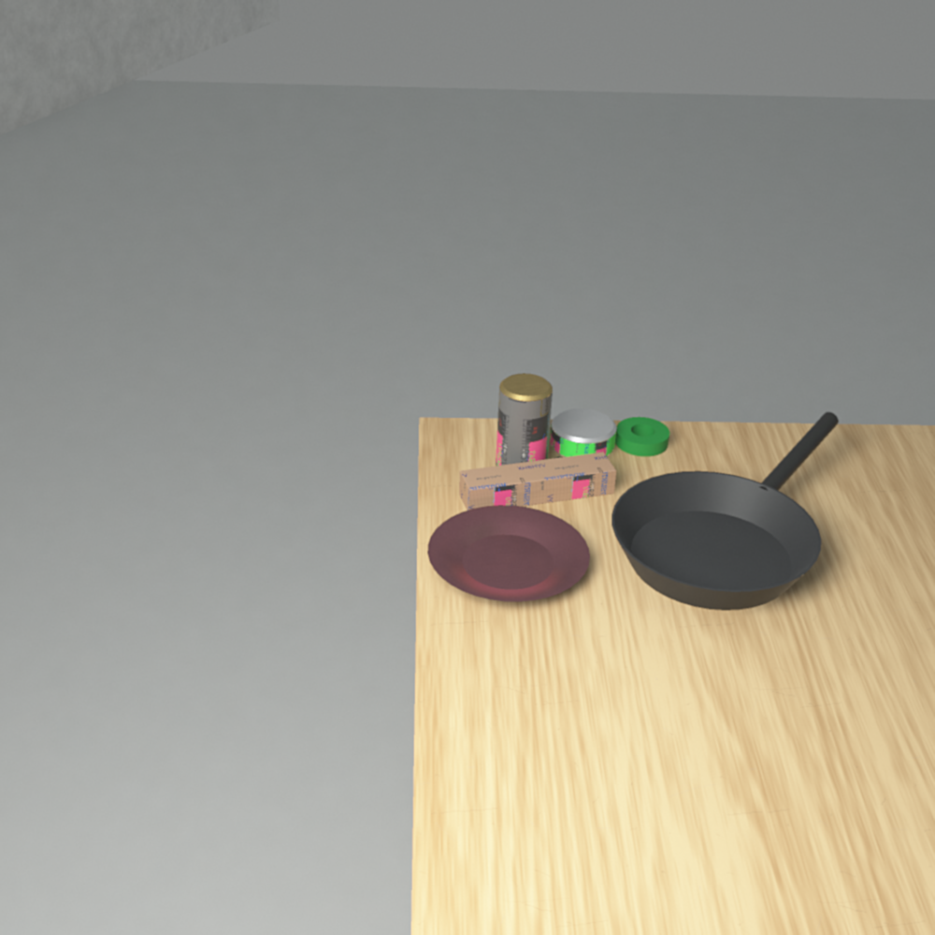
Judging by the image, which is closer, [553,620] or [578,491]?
[553,620]

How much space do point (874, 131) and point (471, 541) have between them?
453.0cm

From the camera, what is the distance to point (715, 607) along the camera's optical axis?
1.49m

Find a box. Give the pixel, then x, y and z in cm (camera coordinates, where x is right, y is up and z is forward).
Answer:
[538, 481], at (8.6, -1.8, 164.5)

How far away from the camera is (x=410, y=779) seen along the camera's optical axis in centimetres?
242.0

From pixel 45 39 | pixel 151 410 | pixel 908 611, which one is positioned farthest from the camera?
pixel 45 39

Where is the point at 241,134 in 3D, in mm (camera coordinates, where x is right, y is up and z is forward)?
(-881, 1300, 5267)

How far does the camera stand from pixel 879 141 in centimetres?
543.0

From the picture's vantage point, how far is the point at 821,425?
170.9cm

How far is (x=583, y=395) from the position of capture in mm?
3615

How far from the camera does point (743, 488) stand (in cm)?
164.5

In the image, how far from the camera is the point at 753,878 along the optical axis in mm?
1184

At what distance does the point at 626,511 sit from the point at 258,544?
1547 millimetres

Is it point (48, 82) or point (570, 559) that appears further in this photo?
point (48, 82)

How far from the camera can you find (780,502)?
1.62 m

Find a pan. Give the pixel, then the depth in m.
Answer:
(721, 532), 1.619 m

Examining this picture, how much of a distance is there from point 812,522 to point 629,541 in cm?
21.3

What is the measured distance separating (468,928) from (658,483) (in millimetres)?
671

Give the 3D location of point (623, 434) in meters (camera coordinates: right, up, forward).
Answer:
(0.205, 0.044, 1.775)
